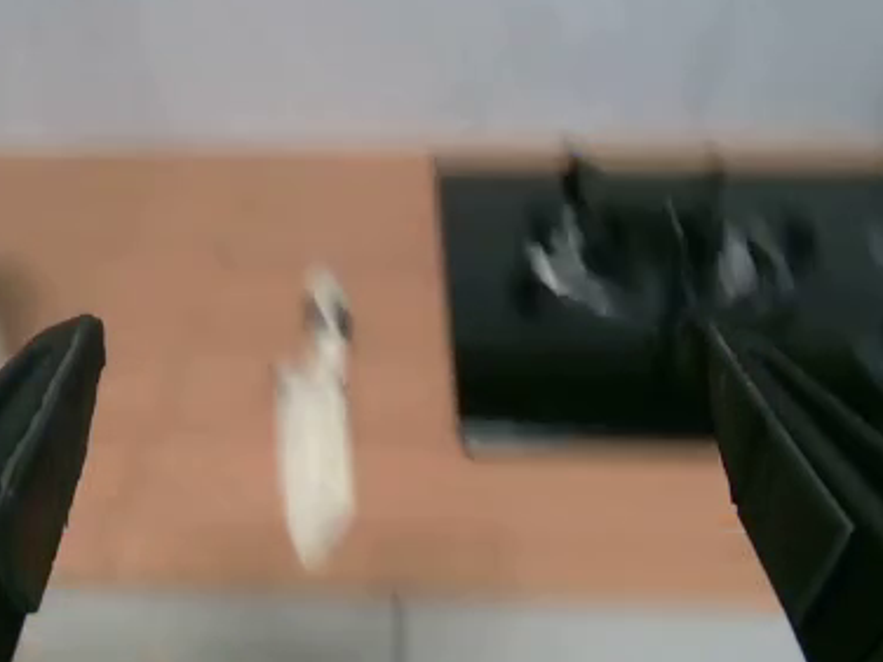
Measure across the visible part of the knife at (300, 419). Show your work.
Physical size ≈ 4.8 cm
Edge pixels: (275, 420), (348, 418)
Size in the image = sqrt((348 - 275)^2 + (420 - 418)^2) = 73 px
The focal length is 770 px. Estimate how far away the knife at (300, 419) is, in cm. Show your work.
Distance = focal length * physical size / size in the image = 770 * 4.8 / 73 = 50.6 cm
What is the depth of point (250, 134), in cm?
88.6
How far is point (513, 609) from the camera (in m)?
0.42
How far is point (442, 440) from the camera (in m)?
0.50
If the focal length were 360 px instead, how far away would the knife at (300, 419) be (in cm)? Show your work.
Distance = focal length * physical size / size in the image = 360 * 4.8 / 73 = 23.7 cm
